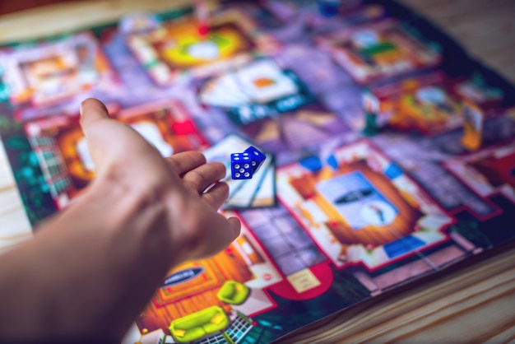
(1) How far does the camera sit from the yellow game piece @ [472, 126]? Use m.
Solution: Roughly 0.735 m.
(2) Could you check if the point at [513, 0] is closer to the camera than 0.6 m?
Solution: No.
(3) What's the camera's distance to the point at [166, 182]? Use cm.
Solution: Its depth is about 51.7 cm.
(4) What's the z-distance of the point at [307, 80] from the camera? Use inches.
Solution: Looks like 32.2 in.
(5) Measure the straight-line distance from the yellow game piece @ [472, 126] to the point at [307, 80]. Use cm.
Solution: roughly 17.3 cm
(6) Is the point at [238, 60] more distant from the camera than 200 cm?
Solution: No.
